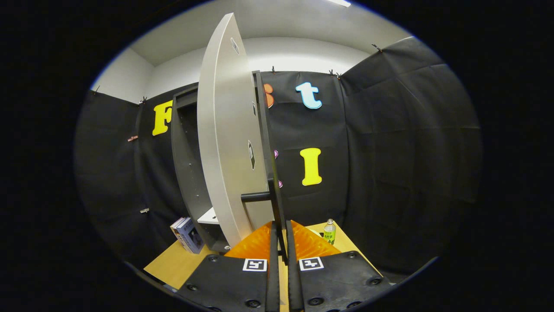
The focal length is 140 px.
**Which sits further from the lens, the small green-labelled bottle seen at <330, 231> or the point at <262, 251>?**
The small green-labelled bottle seen at <330, 231>

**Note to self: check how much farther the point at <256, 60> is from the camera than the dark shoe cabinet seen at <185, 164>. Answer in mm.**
~457 mm

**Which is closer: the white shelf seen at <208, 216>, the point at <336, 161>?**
The white shelf seen at <208, 216>

